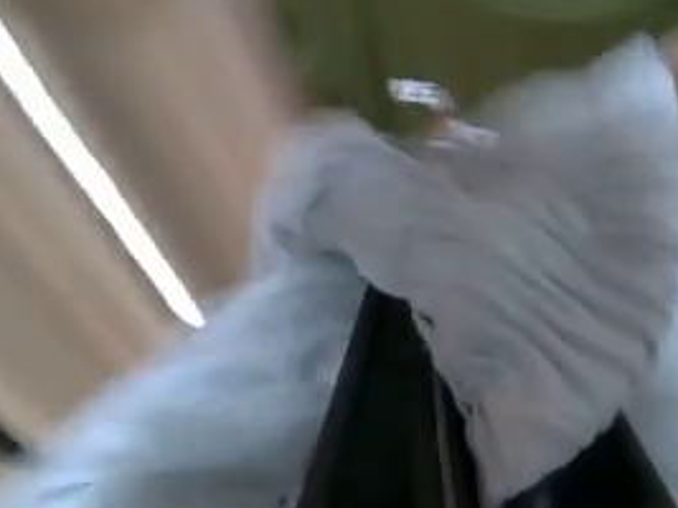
Input: Is the spot at 49,219 more than 200 cm from where the picture was taken? Yes or no?
Output: No
Input: Check whether the distance from the camera to the spot at 13,146 is below 200 cm. Yes or no?
Output: Yes
Input: distance from camera to the spot at 135,252 (cm)?
Output: 98.3
Input: What's the distance from my viewpoint to the spot at 107,39 (cm)?
Output: 81.4
Input: Of the spot at 57,346 and the spot at 34,64, which lies nearer to the camera?
Output: spot at 34,64
Input: The spot at 206,265: less than 180 cm from camera? Yes or no?
Output: Yes
Input: distance from the spot at 34,64 to the spot at 49,219 (cm)?
Output: 18.7
